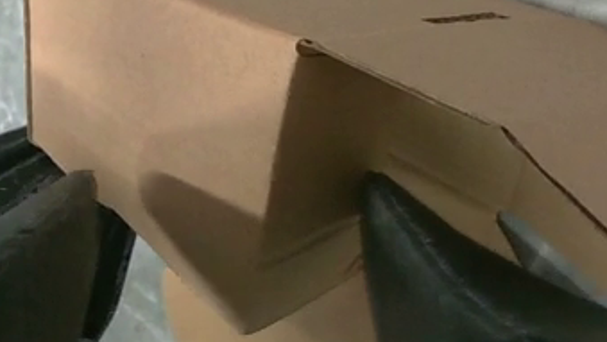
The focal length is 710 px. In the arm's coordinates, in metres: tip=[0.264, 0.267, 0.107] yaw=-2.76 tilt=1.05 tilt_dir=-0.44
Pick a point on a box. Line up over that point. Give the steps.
Box: at (228, 74)
Spot straight below the gripper: (226, 189)
Gap right in the picture ≈ 0.009 m
Gap up in the picture ≈ 0.027 m
Picture right, in the arm's axes = (cos(yaw), sin(yaw)) = (cos(-2.76), sin(-2.76)) = (-0.928, -0.372)
Picture up, in the arm's axes = (-sin(yaw), cos(yaw)) = (0.372, -0.928)
Move = gap right × picture right + gap up × picture up = 0.009 × (-0.928, -0.372) + 0.027 × (0.372, -0.928) = (0.002, -0.028) m
New position = tip + move = (0.264, 0.267) + (0.002, -0.028) = (0.266, 0.239) m
Length of the move = √(0.002² + (-0.028)²) = 0.028 m
Lined up already (within 0.02 m)? 0.028 ≥ 0.02, so no
